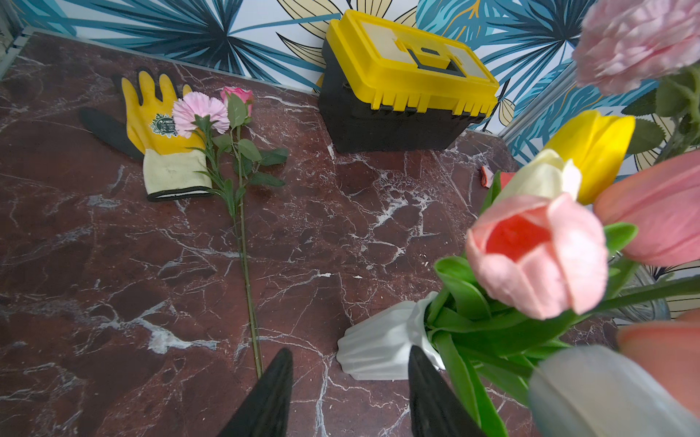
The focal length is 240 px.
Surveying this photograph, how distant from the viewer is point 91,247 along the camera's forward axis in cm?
27.9

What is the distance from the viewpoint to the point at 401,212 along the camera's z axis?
49.0cm

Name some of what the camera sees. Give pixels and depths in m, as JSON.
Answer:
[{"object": "white vase", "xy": [379, 352], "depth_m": 0.237}]

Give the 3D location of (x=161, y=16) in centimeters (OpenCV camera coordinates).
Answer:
(-32.8, -33.0, 42.7)

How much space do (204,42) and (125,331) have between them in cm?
48.2

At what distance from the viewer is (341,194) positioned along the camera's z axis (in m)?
0.452

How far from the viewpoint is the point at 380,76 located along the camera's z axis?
1.217 ft

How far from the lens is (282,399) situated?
0.080m

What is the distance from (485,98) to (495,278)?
566 mm

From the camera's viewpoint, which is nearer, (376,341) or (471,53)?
(376,341)

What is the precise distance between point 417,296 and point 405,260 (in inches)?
2.40

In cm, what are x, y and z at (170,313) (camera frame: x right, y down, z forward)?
(-20.3, 10.2, 27.7)

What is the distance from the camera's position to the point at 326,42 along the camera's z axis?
44.5 centimetres

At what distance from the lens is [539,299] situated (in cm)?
6.4

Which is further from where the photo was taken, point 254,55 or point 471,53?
point 471,53

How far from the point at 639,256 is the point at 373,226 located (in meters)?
0.354

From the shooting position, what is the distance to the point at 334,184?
1.503 ft

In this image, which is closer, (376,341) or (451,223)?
(376,341)
